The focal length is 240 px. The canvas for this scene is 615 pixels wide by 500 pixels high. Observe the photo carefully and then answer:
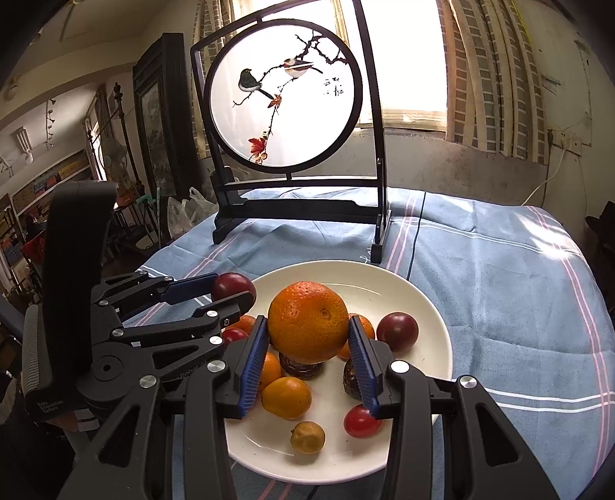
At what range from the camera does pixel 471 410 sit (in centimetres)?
4.9

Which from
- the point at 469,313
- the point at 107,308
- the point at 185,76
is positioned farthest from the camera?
the point at 185,76

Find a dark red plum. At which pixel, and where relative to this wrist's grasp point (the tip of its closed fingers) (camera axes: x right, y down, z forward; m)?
[233,287], offset (-0.062, -0.016, 0.053)

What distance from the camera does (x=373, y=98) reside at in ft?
0.902

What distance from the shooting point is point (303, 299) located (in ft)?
0.369

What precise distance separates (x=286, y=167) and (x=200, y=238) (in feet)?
0.855

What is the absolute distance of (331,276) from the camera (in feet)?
0.989

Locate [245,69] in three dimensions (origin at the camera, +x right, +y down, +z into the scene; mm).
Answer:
(-112, -341, 304)

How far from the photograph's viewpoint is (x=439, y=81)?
2.150 feet

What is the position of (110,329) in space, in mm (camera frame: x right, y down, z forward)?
(-108, 37, 91)

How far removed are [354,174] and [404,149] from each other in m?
0.274

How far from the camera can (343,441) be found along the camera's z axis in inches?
5.95

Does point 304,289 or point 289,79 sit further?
point 289,79

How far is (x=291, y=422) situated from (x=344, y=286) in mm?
174

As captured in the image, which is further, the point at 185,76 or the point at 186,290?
the point at 185,76

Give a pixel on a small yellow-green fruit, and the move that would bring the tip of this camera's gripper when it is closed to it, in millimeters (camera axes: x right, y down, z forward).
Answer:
(307, 437), offset (-2, 93, 11)

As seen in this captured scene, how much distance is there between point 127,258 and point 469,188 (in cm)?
313.3

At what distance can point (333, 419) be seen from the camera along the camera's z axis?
0.170 m

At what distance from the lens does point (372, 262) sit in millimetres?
359

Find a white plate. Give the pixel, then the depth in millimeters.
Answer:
(423, 307), 226 millimeters
